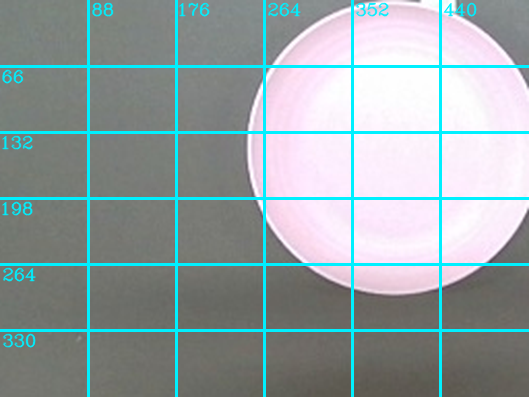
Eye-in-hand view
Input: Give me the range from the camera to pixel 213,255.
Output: The depth at pixel 213,255 is 59.1 cm.
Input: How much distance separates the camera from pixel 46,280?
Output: The camera sees pixel 46,280 at a depth of 61.4 cm.
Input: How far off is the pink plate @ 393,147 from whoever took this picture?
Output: The camera sees the pink plate @ 393,147 at a depth of 55.6 cm.
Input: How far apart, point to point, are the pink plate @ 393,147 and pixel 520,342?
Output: The distance from the pink plate @ 393,147 to pixel 520,342 is 16.9 cm.
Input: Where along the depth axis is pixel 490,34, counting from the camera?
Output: The camera sees pixel 490,34 at a depth of 54.1 cm.
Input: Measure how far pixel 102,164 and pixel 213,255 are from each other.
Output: Pixel 102,164 and pixel 213,255 sit about 10.1 cm from each other.
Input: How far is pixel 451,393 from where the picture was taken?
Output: From where the picture was taken, pixel 451,393 is about 57.2 cm away.
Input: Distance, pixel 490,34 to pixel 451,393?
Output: As the crow flies, pixel 490,34 to pixel 451,393 is 26.1 cm.
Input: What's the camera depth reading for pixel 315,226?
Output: The distance between the lens and pixel 315,226 is 56.0 cm.
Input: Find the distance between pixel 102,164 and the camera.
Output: The camera sees pixel 102,164 at a depth of 59.7 cm.
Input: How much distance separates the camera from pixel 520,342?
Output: The depth at pixel 520,342 is 55.9 cm.
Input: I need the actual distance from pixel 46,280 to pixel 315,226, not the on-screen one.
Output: The real-world distance between pixel 46,280 and pixel 315,226 is approximately 20.0 cm.
